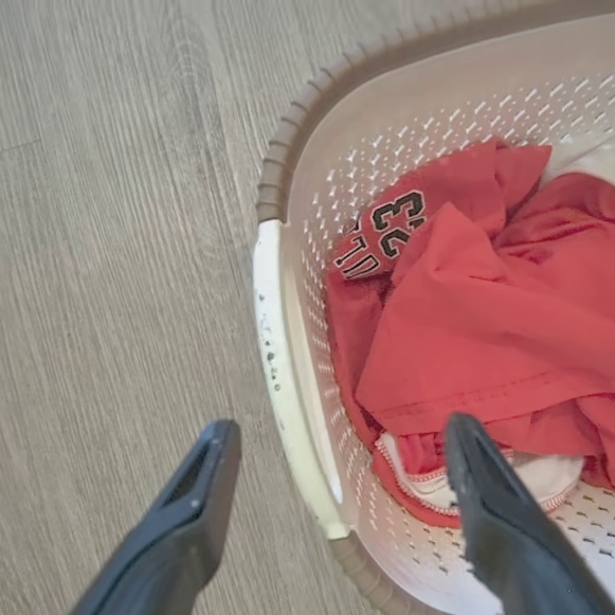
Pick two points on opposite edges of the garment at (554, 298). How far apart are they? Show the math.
Actual size ≈ 19.0 cm
Endpoints: (525, 148), (590, 483)
Size in the image = √((590 − 525)² + (483 − 148)²) = 341 px
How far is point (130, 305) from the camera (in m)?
0.335
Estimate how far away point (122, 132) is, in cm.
34.4
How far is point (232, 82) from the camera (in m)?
0.348
